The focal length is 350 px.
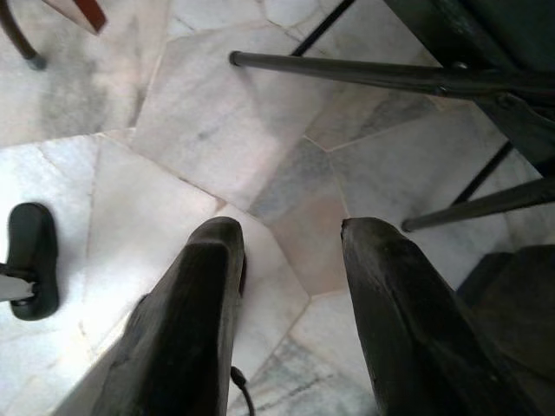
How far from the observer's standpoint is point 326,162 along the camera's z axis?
64.3cm

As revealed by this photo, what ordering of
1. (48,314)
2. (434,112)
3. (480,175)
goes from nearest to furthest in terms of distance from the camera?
1. (480,175)
2. (48,314)
3. (434,112)

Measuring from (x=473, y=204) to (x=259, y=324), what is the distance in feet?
1.351

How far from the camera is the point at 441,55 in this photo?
26.2 centimetres

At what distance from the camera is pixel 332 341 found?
644 mm

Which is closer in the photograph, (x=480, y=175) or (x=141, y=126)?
(x=480, y=175)

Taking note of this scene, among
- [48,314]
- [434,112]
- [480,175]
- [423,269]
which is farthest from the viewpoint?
[434,112]

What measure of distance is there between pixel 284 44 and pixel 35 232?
21.22 inches

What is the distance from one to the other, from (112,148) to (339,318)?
51.2cm

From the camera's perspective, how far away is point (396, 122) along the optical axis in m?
0.653

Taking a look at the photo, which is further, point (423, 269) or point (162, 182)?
point (162, 182)

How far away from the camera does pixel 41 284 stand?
1.872ft

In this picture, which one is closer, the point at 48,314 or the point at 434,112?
the point at 48,314

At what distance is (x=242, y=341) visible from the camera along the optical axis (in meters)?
0.634

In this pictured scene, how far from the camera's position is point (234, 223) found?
0.096 m

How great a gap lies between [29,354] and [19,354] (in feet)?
0.051

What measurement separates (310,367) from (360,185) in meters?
0.352

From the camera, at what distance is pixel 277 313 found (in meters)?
0.638

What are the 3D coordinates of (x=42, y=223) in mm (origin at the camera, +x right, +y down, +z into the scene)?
(-392, 32, 586)

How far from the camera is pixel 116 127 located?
2.004ft

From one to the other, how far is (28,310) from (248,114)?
0.493m

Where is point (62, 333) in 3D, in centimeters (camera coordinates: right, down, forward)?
(-37.1, 22.7, 60.7)

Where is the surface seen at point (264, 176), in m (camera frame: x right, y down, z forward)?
(-0.019, -0.050, 0.635)
